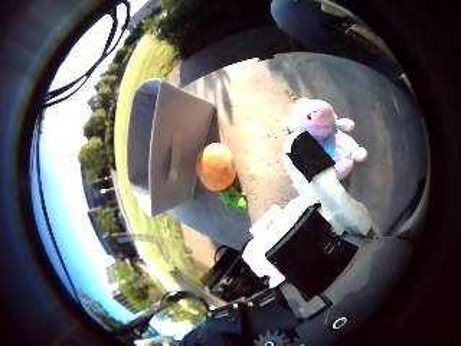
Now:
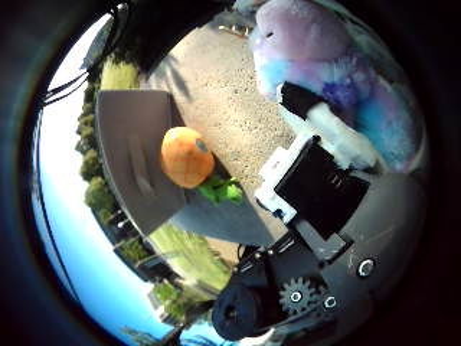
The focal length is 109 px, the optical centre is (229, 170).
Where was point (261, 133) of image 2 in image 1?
[275, 170]
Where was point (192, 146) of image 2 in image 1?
[227, 164]
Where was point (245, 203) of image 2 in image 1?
[246, 213]
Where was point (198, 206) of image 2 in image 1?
[203, 203]
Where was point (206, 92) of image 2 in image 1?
[246, 125]
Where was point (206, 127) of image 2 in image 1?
[237, 149]
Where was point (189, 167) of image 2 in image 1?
[220, 178]
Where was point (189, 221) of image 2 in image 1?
[185, 213]
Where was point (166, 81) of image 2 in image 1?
[214, 94]
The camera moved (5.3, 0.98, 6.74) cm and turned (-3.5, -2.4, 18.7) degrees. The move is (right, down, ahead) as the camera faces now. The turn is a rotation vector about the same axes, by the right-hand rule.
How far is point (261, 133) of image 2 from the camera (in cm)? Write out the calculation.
Match in image 1: (275, 170)
Lens distortion: small
Corrected for the turn = (275, 170) rotated by (3.5, 2.4, -18.7) degrees = (277, 148)
Shift in x = 277 − 261 = 16 px
Pixels from centre = 277 − 229 = 48 px
Depth = (focal length × move right − pixels from centre × move ahead) ÷ shift = (109 × 5.3 − 48 × 6.74) ÷ 16 = (577.7 − 323.52) ÷ 16 = 254.18 ÷ 16 = 15.9 cm
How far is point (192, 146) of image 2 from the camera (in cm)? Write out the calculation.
Match in image 1: (227, 164)
Lens distortion: small
Corrected for the turn = (227, 164) rotated by (3.5, 2.4, -18.7) degrees = (229, 158)
Shift in x = 229 − 192 = 37 px
Pixels from centre = 229 − 229 = 0 px
Depth = (focal length × move right − pixels from centre × move ahead) ÷ shift = (109 × 5.3 − 0 × 6.74) ÷ 37 = (577.7 − 0) ÷ 37 = 577.7 ÷ 37 = 15.6 cm
